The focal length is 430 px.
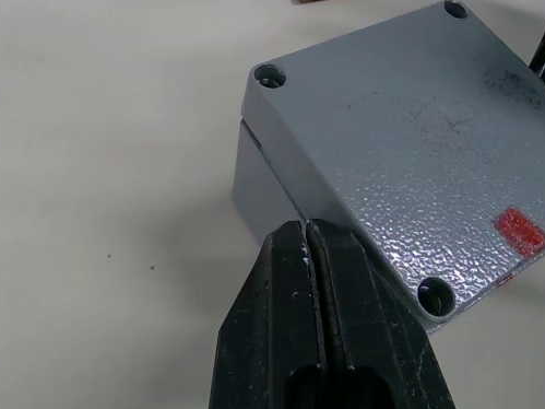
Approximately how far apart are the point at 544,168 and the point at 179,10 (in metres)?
0.154

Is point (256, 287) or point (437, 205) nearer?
point (256, 287)

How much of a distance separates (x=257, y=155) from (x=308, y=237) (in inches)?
1.33

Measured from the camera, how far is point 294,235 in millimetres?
86

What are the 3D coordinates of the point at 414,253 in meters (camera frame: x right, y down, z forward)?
(0.029, 0.010, 0.088)

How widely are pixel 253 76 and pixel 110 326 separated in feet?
0.255

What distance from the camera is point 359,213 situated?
90 millimetres

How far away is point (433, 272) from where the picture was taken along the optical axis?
0.086 metres

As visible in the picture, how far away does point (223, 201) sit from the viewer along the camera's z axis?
0.472ft

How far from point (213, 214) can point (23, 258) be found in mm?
57

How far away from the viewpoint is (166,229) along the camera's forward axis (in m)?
0.135

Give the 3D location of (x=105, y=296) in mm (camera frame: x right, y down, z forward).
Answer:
(-48, 26, 122)

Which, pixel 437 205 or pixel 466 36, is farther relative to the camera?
pixel 466 36

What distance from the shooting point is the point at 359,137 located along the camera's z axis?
0.100 metres

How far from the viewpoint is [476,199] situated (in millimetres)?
97

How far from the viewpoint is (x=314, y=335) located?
6.2 centimetres

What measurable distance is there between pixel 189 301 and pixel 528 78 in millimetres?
116

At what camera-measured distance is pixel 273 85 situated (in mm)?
105

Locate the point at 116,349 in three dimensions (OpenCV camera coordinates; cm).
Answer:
(-4.2, 3.9, 11.6)

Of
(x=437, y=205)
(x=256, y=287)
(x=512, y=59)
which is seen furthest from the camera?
(x=512, y=59)

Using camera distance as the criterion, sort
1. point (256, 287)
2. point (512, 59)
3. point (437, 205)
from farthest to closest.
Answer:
point (512, 59) > point (437, 205) > point (256, 287)
